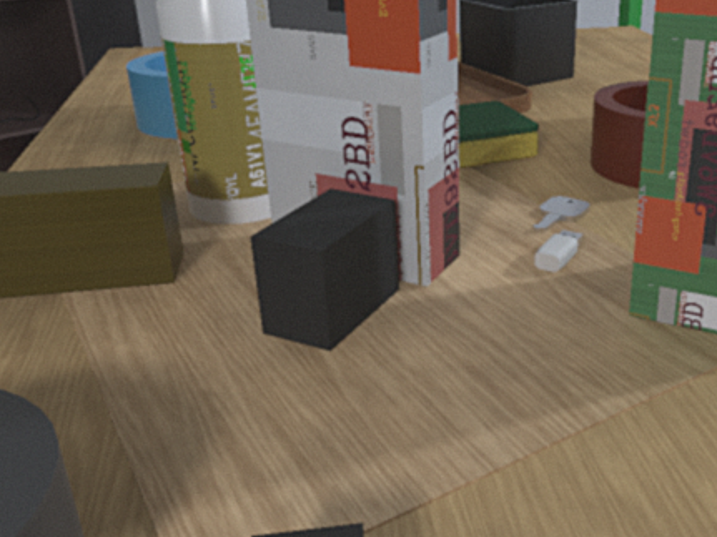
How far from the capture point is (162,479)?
0.293m

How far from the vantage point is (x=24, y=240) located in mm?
408

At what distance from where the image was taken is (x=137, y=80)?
0.637 m

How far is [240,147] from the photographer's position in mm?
465

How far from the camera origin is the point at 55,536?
0.745 feet

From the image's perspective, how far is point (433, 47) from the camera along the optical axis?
0.356m

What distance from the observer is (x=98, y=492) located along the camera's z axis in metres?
0.293

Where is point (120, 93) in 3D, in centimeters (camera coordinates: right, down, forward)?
(-21.1, -15.9, 77.0)

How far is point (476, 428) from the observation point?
300 millimetres

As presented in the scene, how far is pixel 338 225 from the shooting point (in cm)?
35.6
